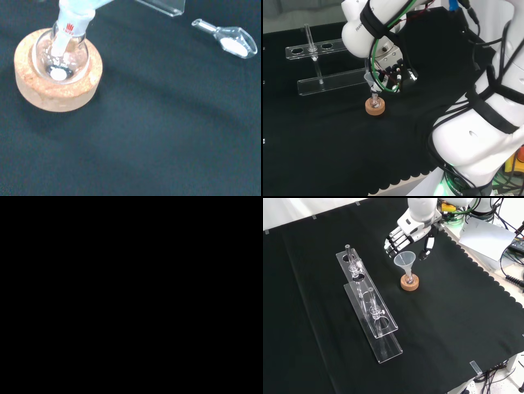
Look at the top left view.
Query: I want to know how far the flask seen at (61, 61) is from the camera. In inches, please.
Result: 8.4 in
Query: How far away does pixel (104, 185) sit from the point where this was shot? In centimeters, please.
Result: 22.0 cm
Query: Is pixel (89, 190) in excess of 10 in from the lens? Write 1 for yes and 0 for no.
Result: 0
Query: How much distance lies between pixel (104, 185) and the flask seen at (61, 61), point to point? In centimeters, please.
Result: 11.4 cm
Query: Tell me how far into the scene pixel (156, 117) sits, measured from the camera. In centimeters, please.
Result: 27.4 cm
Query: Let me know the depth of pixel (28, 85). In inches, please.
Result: 8.3 in
